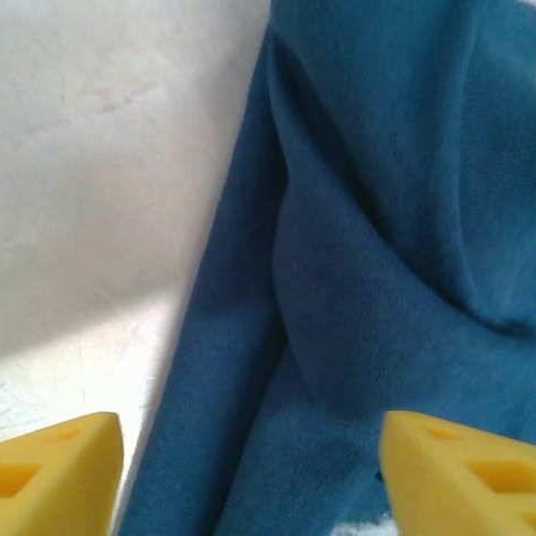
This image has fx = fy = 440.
How much should the claw move across and up or down to aim at the navy cloth seen at (409, 250)? (in cm) -> Right: 4.0 centimeters, up: 2.8 centimeters.
